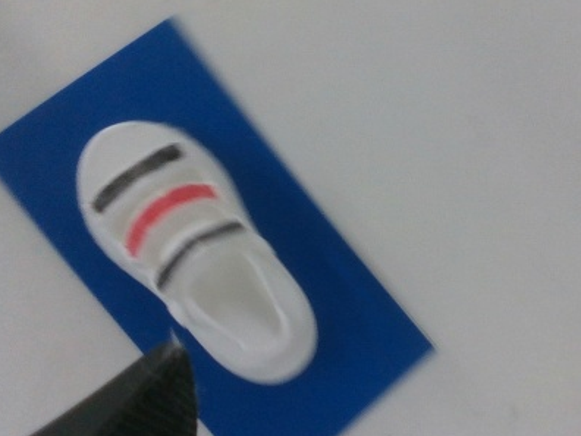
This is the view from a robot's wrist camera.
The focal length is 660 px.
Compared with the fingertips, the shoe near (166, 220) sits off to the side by 8 cm to the left.
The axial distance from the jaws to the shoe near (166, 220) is 14 cm.
